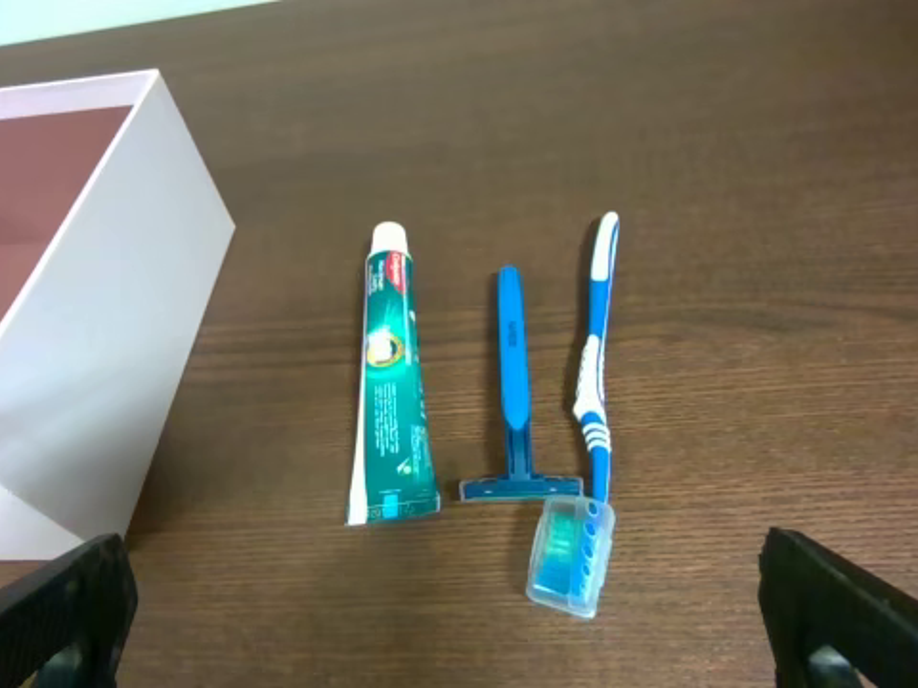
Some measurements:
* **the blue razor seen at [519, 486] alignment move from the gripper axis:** Right 3.1 centimetres, down 7.0 centimetres.
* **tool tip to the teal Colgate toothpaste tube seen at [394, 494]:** 13.1 centimetres.
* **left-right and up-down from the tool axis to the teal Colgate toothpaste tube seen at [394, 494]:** Left 1.3 centimetres, down 7.1 centimetres.
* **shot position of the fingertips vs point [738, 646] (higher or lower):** Higher.
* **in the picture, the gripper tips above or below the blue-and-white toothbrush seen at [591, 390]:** Below.
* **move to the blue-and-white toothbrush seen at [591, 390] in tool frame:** Right 6.1 centimetres, down 4.5 centimetres, forward 13.8 centimetres.
